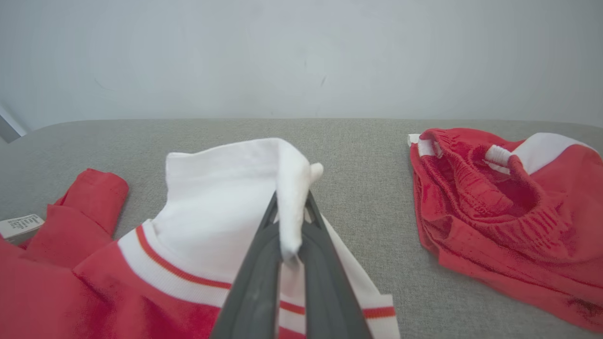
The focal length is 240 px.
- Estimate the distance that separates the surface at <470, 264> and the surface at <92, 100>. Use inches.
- They're about 32.1 in apart.
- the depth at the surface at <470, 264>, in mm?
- Around 138 mm.
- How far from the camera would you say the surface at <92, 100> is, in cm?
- 58.1 cm.
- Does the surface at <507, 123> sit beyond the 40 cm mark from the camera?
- Nope
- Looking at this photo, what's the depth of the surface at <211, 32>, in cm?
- That's 41.5 cm.
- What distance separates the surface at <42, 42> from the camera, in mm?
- 495 mm from the camera.
